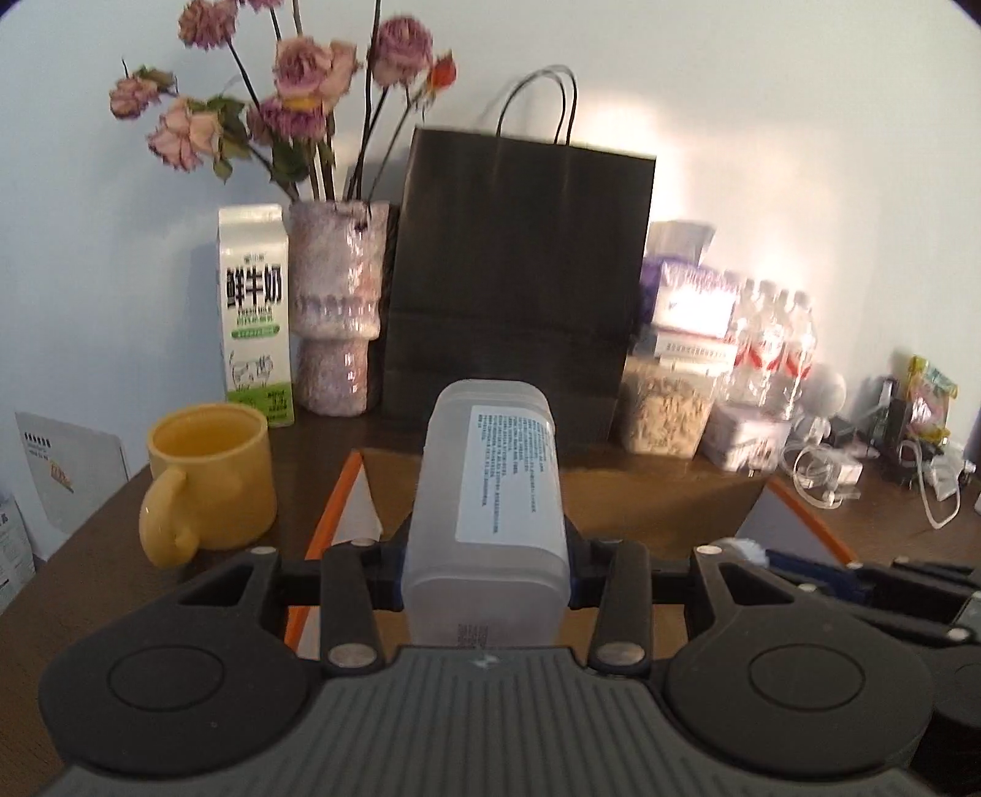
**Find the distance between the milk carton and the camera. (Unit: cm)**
39.8

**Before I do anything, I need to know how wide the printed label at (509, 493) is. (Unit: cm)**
2.4

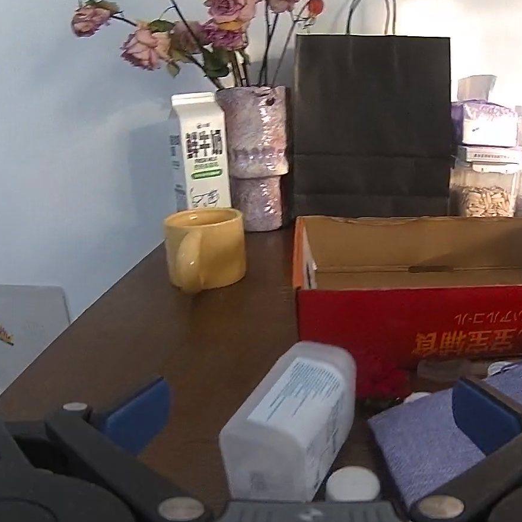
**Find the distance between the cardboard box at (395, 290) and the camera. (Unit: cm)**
30.5

